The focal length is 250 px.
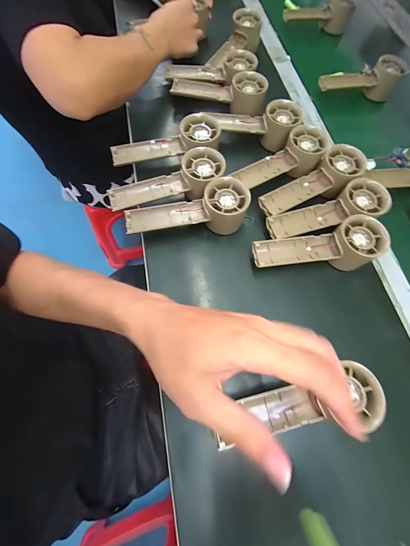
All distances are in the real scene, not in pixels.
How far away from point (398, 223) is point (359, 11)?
1.389 m

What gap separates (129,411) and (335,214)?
16.96 inches

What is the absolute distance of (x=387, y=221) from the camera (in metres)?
0.415

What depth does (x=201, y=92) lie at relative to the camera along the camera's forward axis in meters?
0.407

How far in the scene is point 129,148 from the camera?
35.6cm

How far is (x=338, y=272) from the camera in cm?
33.3

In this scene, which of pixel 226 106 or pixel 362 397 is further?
pixel 226 106

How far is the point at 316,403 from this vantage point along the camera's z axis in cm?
25.3

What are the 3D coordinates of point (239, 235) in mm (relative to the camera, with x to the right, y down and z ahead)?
(49, -56, 348)

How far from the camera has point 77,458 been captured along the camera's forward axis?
363 millimetres

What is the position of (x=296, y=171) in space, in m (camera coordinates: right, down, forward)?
(0.138, -0.156, 0.360)

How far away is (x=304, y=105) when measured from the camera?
1.436 feet

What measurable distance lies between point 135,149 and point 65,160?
13.44 inches

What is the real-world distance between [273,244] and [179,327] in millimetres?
189

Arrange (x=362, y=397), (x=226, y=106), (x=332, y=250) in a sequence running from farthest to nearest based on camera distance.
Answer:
1. (x=226, y=106)
2. (x=332, y=250)
3. (x=362, y=397)

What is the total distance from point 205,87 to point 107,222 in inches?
21.93

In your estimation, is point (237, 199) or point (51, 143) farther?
point (51, 143)

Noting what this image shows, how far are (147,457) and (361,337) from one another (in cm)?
37.1

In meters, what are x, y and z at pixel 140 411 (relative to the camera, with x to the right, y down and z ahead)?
(-0.103, 0.219, 0.432)

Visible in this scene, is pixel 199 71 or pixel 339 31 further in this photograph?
pixel 339 31

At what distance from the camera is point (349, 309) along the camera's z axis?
0.325m

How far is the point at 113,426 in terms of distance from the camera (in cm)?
41.9

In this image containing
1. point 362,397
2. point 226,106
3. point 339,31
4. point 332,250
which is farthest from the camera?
point 339,31
